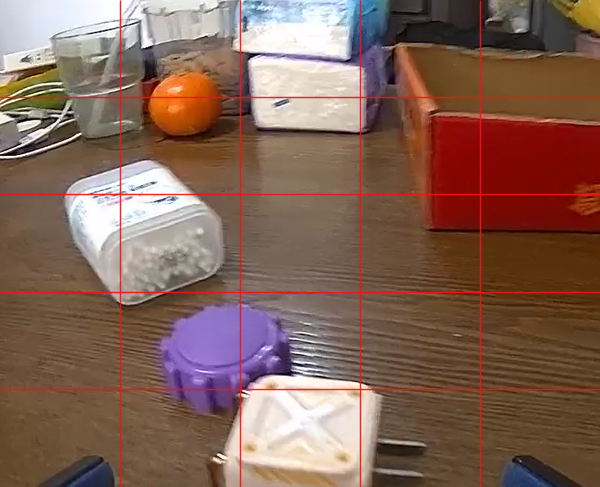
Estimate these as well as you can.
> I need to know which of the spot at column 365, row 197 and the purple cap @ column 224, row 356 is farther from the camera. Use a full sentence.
Comparing the purple cap @ column 224, row 356 and the spot at column 365, row 197, the more distant object is the spot at column 365, row 197.
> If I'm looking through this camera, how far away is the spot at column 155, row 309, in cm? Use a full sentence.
From where the picture was taken, the spot at column 155, row 309 is about 29.6 cm away.
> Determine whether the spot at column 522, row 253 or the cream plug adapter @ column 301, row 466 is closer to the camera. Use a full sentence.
Of the spot at column 522, row 253 and the cream plug adapter @ column 301, row 466, the lower depth value goes to the cream plug adapter @ column 301, row 466.
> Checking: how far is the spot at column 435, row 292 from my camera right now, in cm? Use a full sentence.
In camera coordinates, the spot at column 435, row 292 has a depth of 29.6 cm.
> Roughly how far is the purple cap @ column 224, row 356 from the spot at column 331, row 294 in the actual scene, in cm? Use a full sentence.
The Euclidean distance from the purple cap @ column 224, row 356 to the spot at column 331, row 294 measures 8.3 cm.
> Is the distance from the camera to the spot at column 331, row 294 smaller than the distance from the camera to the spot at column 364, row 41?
Yes.
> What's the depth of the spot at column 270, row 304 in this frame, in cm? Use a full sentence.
The z-distance from the camera to the spot at column 270, row 304 is 29.5 cm.
